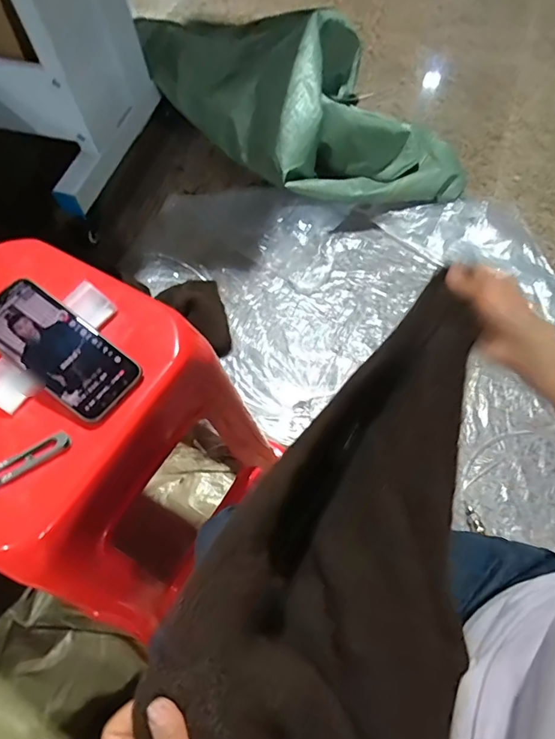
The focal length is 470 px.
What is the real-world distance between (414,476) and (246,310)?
0.76 meters

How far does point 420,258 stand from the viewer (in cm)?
120.4

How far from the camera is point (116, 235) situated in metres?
1.25

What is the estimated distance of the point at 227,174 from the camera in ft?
4.52

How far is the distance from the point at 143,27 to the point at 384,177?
0.86m

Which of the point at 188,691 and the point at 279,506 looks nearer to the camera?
the point at 188,691

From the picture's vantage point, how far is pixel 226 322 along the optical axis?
1126 mm

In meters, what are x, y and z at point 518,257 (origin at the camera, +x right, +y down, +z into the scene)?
(0.599, -0.274, 1.179)

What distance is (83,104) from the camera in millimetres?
1108

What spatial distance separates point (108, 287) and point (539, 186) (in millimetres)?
1259

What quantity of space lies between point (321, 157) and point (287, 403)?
692mm

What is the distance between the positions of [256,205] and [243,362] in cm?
45.0

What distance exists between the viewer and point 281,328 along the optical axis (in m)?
1.11

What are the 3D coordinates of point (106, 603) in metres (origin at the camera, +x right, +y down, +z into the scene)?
(-0.210, 0.288, 0.553)

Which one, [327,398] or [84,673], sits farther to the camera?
[327,398]

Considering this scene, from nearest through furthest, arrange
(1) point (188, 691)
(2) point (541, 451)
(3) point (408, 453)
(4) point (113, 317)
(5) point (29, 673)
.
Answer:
(1) point (188, 691) → (3) point (408, 453) → (4) point (113, 317) → (5) point (29, 673) → (2) point (541, 451)

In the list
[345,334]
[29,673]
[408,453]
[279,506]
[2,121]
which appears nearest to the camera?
[279,506]

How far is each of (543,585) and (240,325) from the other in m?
0.84

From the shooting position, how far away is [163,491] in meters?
0.91

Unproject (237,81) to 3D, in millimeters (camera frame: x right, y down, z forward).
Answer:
(-102, -731, 1276)

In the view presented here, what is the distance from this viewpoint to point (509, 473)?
0.92 metres

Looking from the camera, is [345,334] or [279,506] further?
[345,334]

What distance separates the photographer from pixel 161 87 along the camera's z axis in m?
1.41
